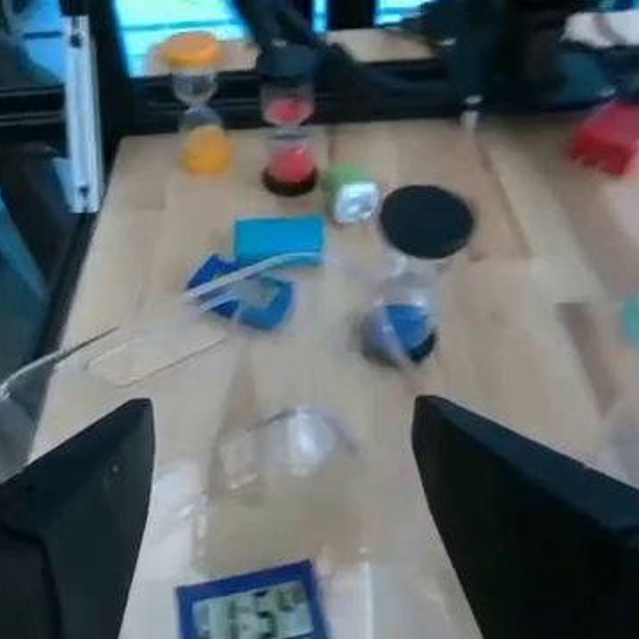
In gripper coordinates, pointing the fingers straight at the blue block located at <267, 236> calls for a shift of 1 cm to the right and 3 cm down.
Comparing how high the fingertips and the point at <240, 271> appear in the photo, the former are lower.
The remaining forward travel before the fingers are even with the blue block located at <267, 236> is 30 cm.
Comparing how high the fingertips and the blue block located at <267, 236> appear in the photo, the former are lower.
